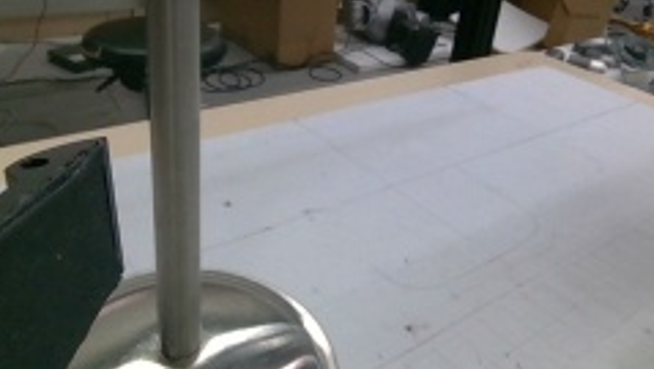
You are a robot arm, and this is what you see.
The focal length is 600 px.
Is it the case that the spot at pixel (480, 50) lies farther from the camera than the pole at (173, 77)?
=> Yep
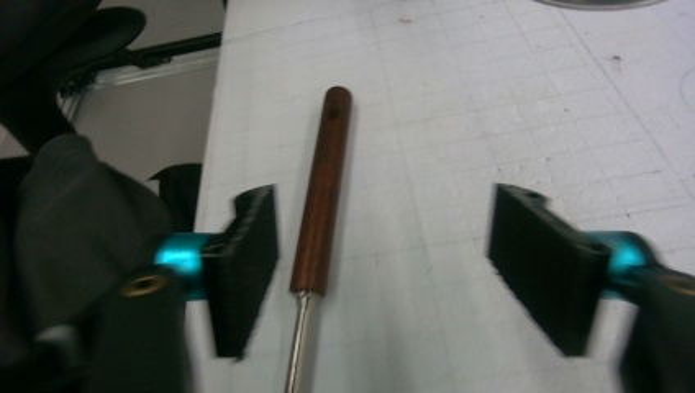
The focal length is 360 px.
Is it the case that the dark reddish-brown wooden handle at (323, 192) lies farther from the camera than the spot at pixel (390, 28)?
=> Nope
